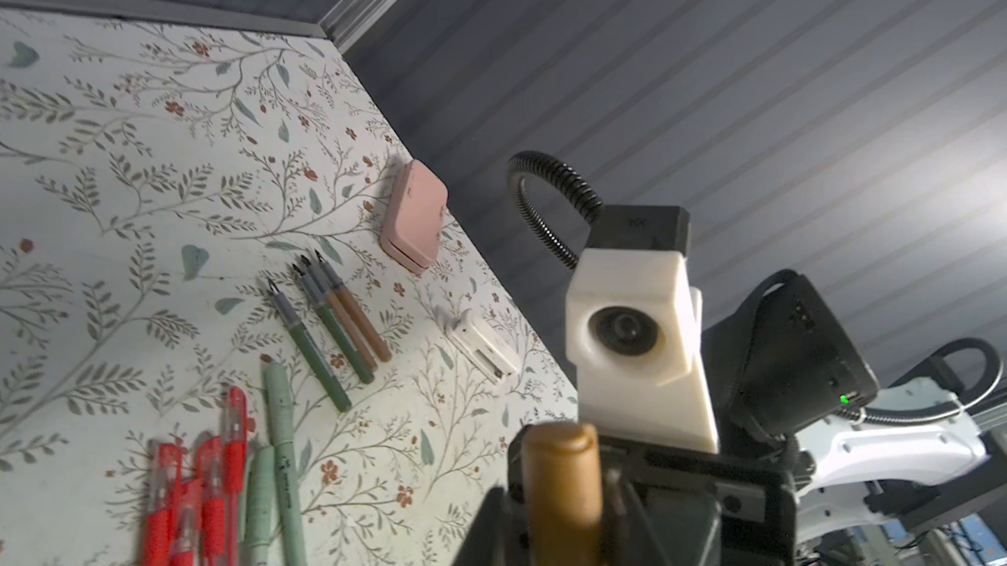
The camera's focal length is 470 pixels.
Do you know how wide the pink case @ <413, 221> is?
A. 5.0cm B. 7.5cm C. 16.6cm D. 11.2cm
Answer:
B. 7.5cm
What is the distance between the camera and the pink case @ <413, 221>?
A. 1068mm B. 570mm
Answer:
B. 570mm
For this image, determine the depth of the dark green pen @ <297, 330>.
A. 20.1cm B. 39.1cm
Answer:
B. 39.1cm
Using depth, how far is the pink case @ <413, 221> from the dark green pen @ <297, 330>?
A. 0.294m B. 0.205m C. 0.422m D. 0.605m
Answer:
B. 0.205m
